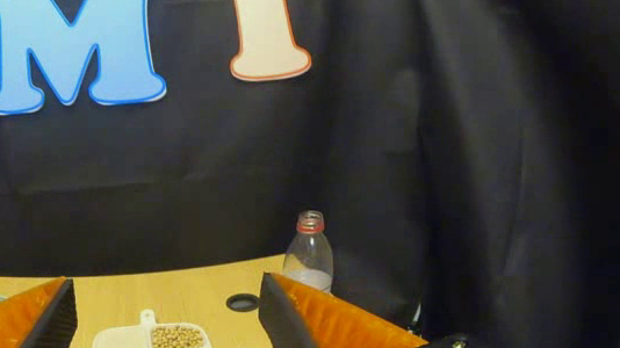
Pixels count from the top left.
Q: From the surface at (307, 240), how far is the surface at (245, 165)? Answer in a sentence.
A: The distance is about 0.34 m.
Q: How far back from the lens is the surface at (257, 59)? Tell me briefly.
A: Estimated at 0.68 m.
Q: For the surface at (15, 117) and the bottle at (310, 253), whose distance to the camera is larger? Answer in a sentence.
A: The surface at (15, 117) is farther.
Q: At what distance from the camera does the surface at (65, 48) appear? Tell me briefly.
A: About 0.52 m.
Q: Please verify whether the lens is less than 1.3 m from the surface at (237, 236).
A: yep
